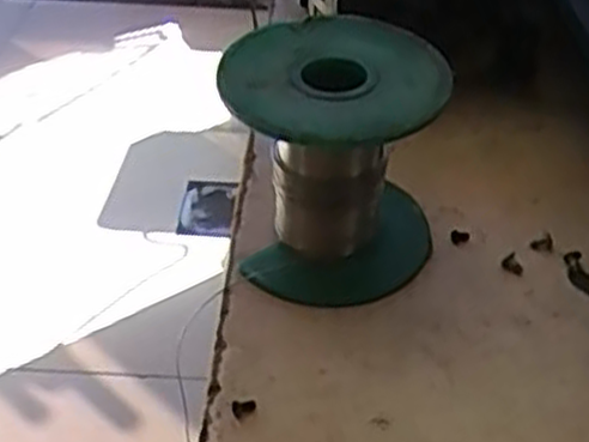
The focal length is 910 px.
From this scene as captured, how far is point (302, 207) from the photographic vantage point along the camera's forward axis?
29.1 centimetres

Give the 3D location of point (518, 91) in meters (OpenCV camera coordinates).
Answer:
(0.091, -0.052, 0.368)

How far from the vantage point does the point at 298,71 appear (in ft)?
0.886

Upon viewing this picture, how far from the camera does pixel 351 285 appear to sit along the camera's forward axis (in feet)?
0.960

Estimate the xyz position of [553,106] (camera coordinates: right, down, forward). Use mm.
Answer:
(103, -46, 362)

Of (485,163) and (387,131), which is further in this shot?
(485,163)

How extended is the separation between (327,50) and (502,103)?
0.375ft

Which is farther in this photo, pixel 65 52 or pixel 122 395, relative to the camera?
pixel 65 52

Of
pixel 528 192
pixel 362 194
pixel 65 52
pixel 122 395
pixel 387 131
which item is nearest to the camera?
pixel 387 131

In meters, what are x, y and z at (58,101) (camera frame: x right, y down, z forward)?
(-0.395, -0.200, 1.535)

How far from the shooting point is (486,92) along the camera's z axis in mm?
369

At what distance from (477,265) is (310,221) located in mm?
58

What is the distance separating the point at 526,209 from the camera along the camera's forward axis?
0.322 m

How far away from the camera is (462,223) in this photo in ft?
1.030

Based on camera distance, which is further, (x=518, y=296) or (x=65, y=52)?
(x=65, y=52)

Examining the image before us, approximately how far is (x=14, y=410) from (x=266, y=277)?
92.1cm

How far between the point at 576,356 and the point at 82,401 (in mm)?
961

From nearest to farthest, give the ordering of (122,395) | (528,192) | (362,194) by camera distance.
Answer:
(362,194) → (528,192) → (122,395)

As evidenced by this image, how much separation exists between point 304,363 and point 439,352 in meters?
0.041

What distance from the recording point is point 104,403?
1152 mm

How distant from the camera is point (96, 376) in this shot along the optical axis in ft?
3.862

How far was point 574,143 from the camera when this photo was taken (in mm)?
346

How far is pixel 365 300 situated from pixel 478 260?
1.67 inches
